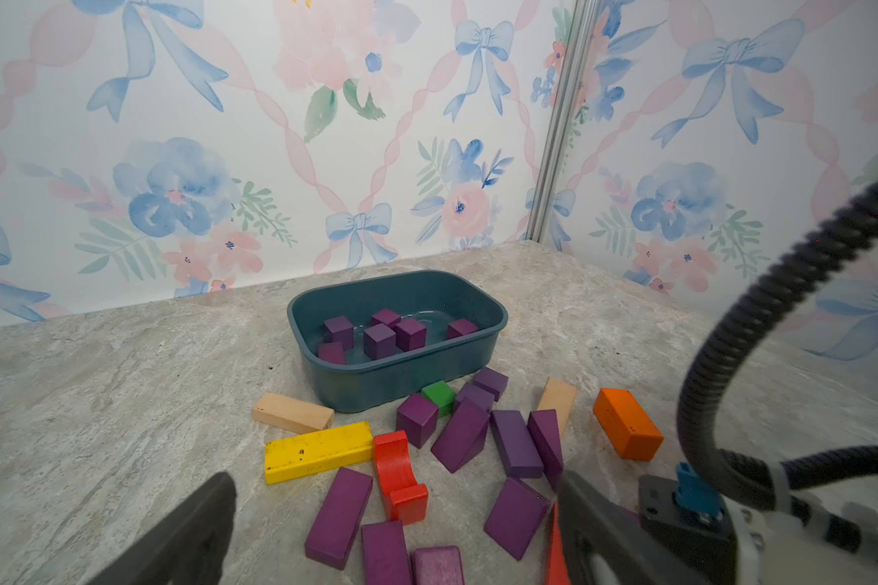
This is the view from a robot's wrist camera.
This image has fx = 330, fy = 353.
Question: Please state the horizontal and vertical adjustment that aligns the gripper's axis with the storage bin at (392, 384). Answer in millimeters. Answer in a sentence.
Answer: The gripper should go 5 mm left and 136 mm down.

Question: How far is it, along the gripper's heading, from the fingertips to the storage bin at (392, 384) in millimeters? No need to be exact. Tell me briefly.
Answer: Estimated 195 mm.

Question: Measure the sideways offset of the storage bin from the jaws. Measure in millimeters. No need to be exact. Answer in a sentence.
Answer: I'd say 5 mm left.

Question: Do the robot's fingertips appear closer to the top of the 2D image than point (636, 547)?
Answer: Yes.

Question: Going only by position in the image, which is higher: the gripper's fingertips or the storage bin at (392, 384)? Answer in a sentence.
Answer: In the image, the storage bin at (392, 384) appears higher than the gripper's fingertips.

